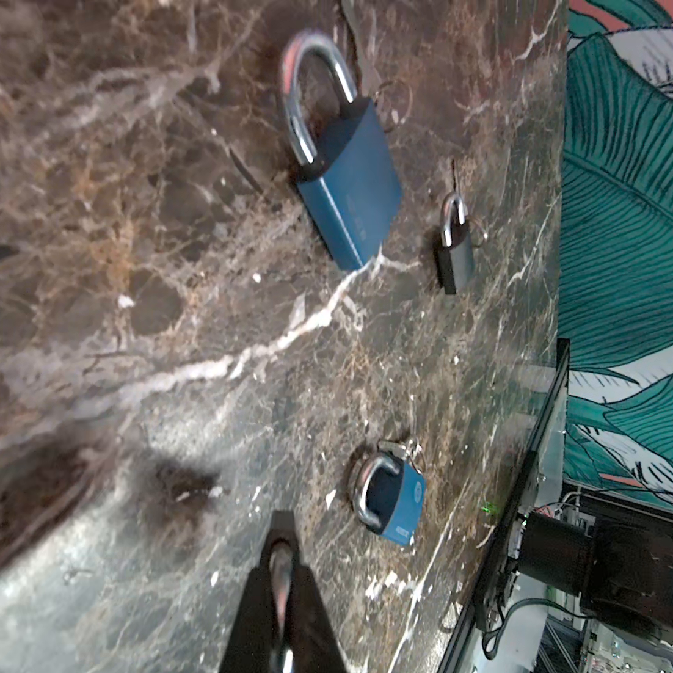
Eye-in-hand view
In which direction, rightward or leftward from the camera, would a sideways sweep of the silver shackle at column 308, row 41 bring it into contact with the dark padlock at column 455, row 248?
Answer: rightward
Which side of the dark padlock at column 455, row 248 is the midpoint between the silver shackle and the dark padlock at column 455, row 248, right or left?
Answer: left
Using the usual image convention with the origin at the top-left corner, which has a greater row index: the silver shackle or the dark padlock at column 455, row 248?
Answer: the dark padlock
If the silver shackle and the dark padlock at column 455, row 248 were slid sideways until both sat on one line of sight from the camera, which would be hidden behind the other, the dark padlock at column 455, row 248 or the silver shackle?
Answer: the dark padlock
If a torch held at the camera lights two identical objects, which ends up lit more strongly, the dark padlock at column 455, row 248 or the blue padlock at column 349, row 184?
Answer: the blue padlock
